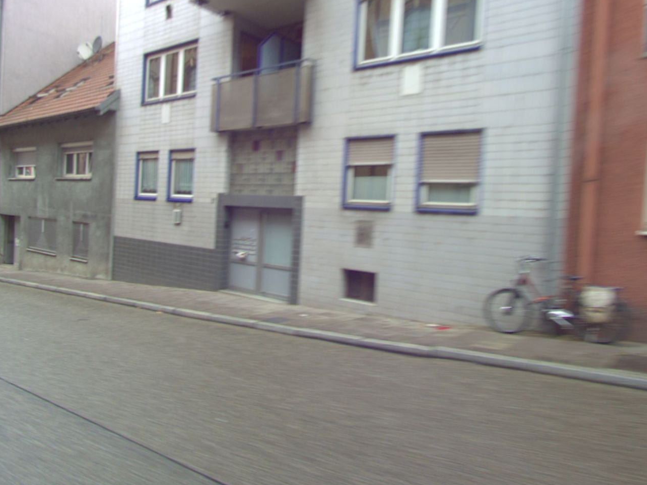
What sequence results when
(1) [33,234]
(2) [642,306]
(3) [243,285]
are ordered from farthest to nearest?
(1) [33,234], (3) [243,285], (2) [642,306]

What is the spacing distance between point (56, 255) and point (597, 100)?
16.4m

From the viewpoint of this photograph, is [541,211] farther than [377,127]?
No

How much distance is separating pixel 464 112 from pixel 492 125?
50 cm

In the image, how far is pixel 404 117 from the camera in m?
9.14

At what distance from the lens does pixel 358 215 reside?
972 cm

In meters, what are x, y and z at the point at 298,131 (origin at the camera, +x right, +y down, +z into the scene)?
(-0.55, -2.33, 10.86)

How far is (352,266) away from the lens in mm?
9809

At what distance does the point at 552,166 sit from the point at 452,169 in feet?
5.02

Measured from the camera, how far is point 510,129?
8072 millimetres

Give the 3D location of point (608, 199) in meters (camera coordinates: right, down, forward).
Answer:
(3.90, -0.59, 7.38)

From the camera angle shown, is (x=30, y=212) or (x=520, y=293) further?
(x=30, y=212)

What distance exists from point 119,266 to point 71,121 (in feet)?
18.0

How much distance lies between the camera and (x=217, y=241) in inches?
474

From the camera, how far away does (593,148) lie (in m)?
7.37

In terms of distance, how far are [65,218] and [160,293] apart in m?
6.60

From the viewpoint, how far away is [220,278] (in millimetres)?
12100

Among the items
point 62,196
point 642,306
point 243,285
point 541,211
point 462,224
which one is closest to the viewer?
point 642,306

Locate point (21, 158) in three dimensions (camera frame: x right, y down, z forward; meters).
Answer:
(-12.21, -3.31, 19.29)

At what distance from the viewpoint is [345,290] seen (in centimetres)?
1011

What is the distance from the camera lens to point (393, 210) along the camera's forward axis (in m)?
9.29

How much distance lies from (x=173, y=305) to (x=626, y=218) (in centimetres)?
823
